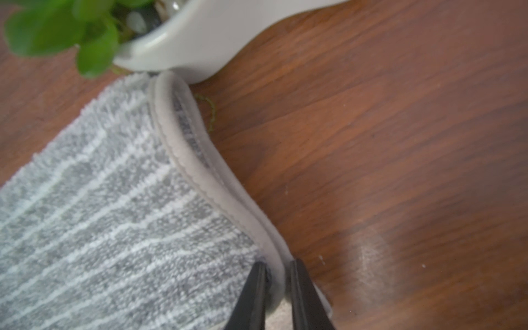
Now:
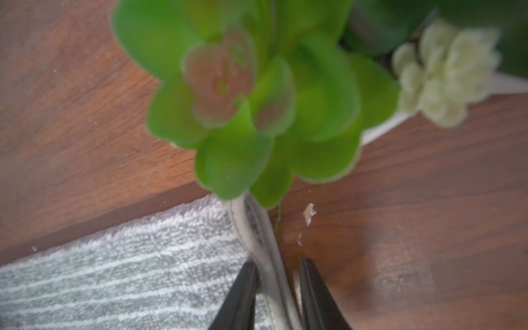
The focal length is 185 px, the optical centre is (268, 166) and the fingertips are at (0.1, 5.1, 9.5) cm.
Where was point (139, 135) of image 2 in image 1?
[42, 103]
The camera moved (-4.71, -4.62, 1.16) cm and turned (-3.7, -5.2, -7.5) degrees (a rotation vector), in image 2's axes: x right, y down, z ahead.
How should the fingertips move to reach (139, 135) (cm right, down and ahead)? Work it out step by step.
In image 1: (42, 103)
Lens distortion: small
Without the rotation = (42, 103) rotated by (3.7, 5.2, 7.5) degrees = (84, 70)
Shift in y = 70 − 135 = -65 px
Pixels from centre = 70 − 166 = -96 px
Depth = (focal length × move down − pixels from centre × move ahead) ÷ shift = (185 × (-4.62) − (-96) × 1.16) ÷ (-65) = (-854.7 − (-111.36)) ÷ (-65) = -743.34 ÷ (-65) = 11.4 cm
Right of the camera ≈ -8.0 cm
Down from the camera ≈ -1.7 cm
From the fingertips = (right, down, depth) − fingertips = (-8.0, -1.7, 11.4) − (0.1, 5.1, 9.5) = (-8.1, -6.8, 1.9) cm
Between the fingers? no
